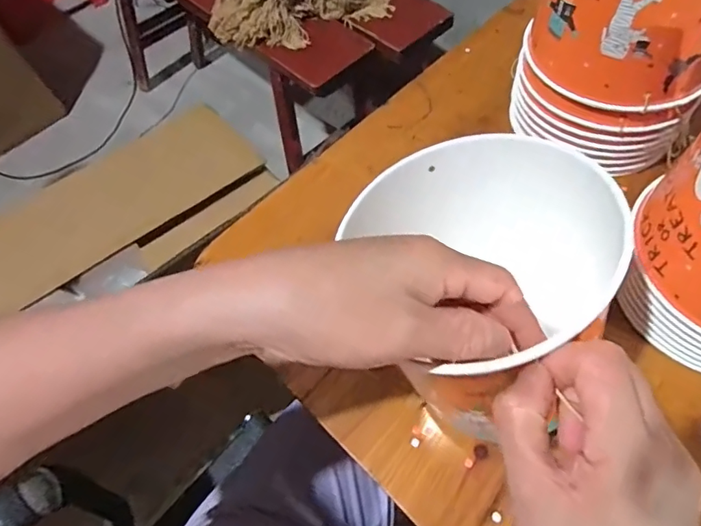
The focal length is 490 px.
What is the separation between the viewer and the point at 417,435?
36.3cm

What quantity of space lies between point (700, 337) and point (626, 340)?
5.4 cm

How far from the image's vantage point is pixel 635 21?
307mm

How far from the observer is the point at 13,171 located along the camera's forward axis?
1.444 m

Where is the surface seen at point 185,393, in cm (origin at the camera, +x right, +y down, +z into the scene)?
(-19.9, 15.6, 65.6)

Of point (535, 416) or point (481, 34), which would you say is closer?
point (535, 416)

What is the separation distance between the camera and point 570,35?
0.345m

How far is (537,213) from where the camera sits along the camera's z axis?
0.269 m

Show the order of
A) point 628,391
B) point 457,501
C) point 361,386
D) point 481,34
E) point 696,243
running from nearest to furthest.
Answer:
1. point 628,391
2. point 696,243
3. point 457,501
4. point 361,386
5. point 481,34

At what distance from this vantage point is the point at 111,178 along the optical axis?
0.819 m

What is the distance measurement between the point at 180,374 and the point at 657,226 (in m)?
0.308

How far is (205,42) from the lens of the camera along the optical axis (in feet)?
5.012

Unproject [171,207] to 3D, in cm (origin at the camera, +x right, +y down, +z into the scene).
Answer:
(-29.6, -9.9, 85.0)

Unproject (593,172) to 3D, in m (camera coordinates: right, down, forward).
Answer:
(0.135, -0.050, 0.254)

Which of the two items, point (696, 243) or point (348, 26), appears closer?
point (696, 243)

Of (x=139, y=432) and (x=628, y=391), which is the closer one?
(x=628, y=391)

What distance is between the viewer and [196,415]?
66.7 cm

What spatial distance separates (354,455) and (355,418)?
0.025m

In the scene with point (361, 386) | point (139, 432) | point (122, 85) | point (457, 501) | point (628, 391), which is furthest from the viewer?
point (122, 85)

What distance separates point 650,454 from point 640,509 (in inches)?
0.74

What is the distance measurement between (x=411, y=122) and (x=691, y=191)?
291mm

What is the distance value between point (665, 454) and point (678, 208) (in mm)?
180

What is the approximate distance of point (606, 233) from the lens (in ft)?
0.776
